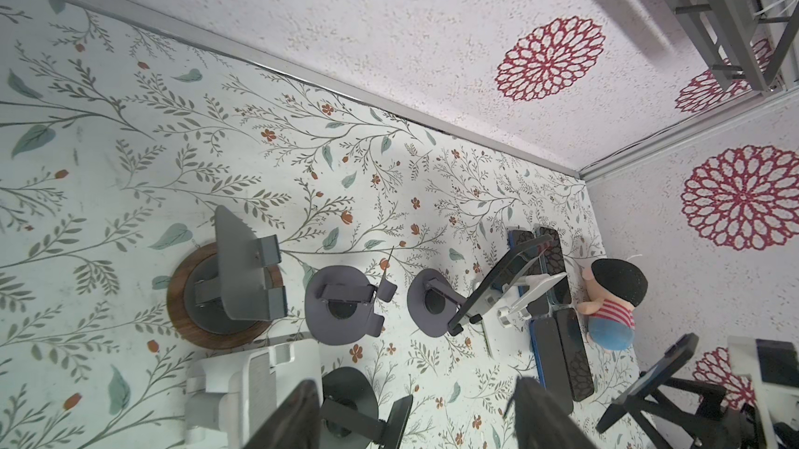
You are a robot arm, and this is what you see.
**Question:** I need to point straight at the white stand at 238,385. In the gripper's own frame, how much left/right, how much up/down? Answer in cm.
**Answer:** left 11.3 centimeters and down 8.9 centimeters

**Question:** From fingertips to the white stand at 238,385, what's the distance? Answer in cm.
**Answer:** 16.0 centimeters

